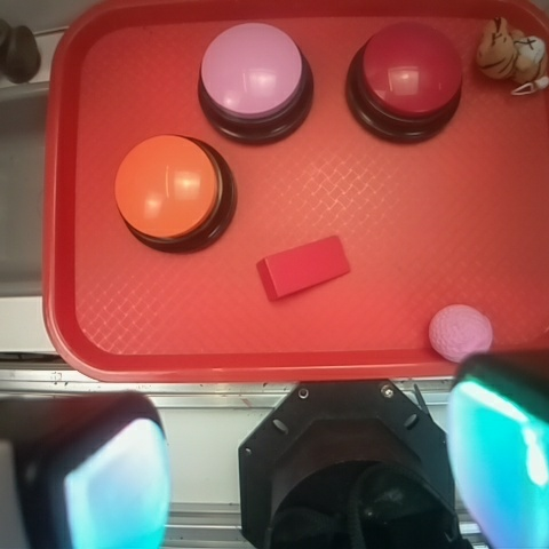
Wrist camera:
Operator: how long the small red cube in real life
(Unit: cm)
Robot: 6.8 centimeters.
Operator: Not the pixel distance, the real one: how far is the pink-topped button at pixel (254,78) from the red tray at pixel (341,355) in cm?
Robot: 21.6 centimeters.
Operator: 7.5 centimeters of clearance, enough for the small red cube?
Robot: Yes.
Operator: Find the real distance, not the image one, between the red button at pixel (404,77) and the pink dimpled ball at pixel (460,332). (Unit: cm)
Robot: 19.2 centimeters.
Operator: Measure the straight-line distance from the orange-topped button at pixel (173,191) to the small red cube at pixel (302,267). (Unit: cm)
Robot: 10.8 centimeters.
